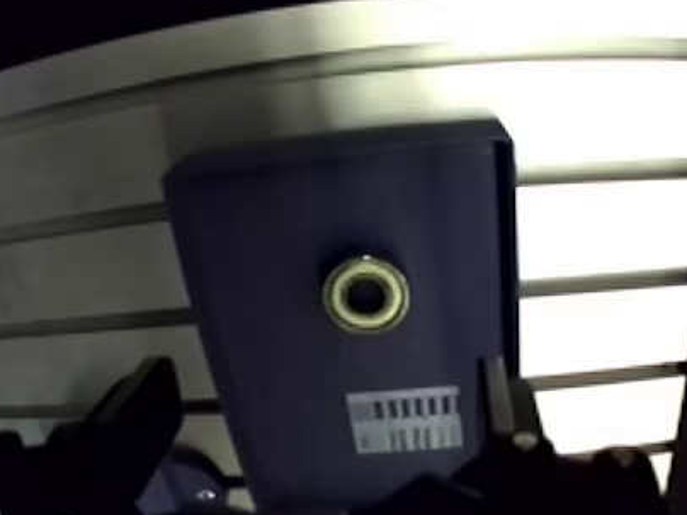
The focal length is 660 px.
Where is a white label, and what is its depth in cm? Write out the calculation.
Position in the image: (405, 420)
Endpoints: (352, 425), (459, 416)
Span in pixels = √((459 − 352)² + (425 − 416)²) = 107 px
Real span ≈ 4.9 cm
Depth = focal length × real span / span in pixels = 660 × 4.9 / 107 = 30.2 cm
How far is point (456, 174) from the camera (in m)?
0.243
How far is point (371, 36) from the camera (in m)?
0.223
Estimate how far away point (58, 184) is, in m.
0.242
